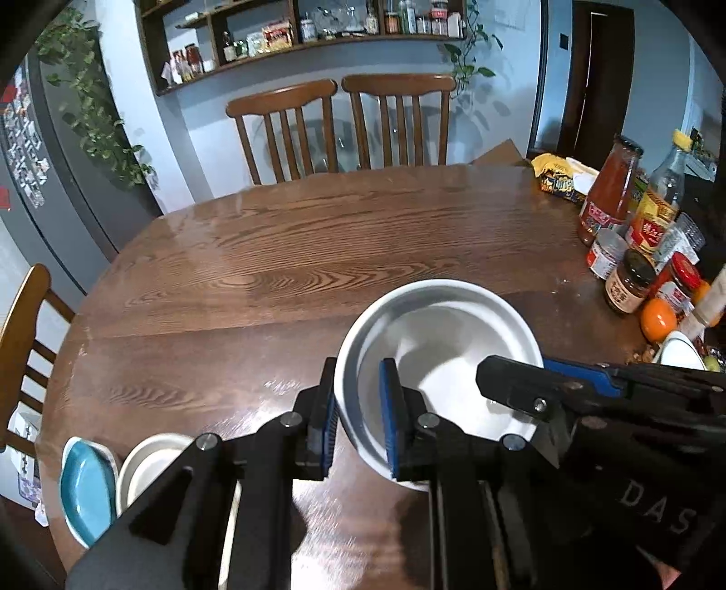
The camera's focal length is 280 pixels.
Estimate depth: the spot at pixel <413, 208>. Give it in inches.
15.4 in
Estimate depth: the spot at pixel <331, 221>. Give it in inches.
15.1 in
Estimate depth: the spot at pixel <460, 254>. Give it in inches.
12.7 in
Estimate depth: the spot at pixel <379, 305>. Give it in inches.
4.4 in
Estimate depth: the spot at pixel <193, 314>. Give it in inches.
11.7 in
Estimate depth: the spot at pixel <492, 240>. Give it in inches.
13.2 in
